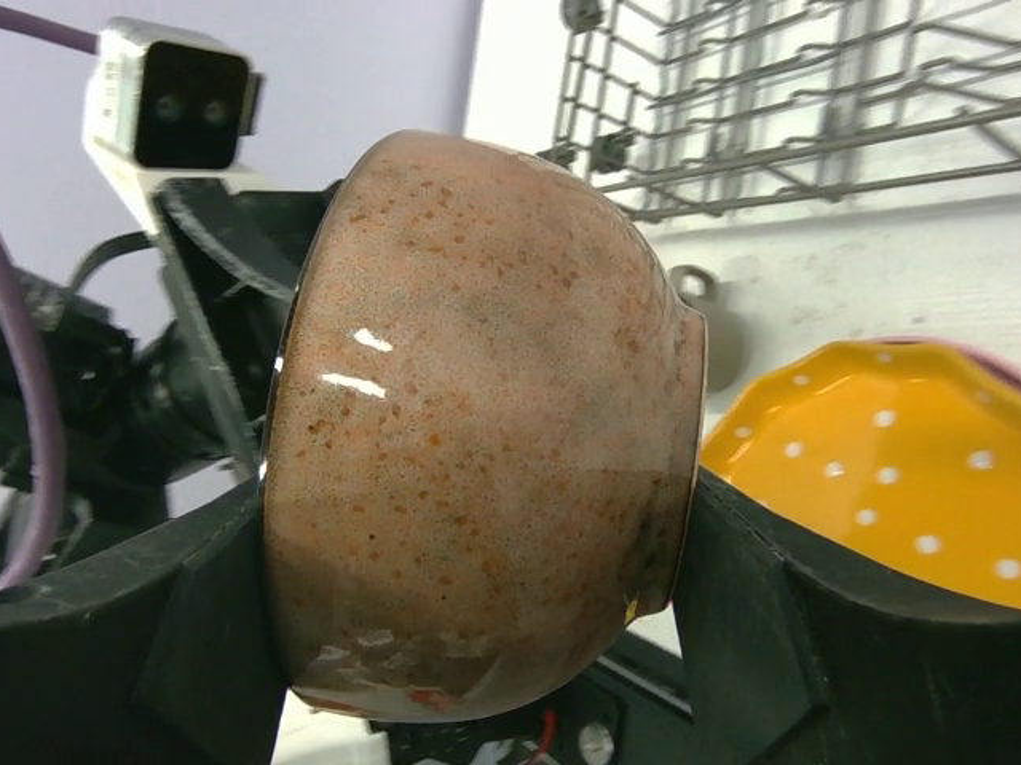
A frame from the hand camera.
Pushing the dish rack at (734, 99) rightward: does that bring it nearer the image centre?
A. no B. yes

A.

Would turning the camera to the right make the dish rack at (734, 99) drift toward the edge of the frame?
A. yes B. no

B.

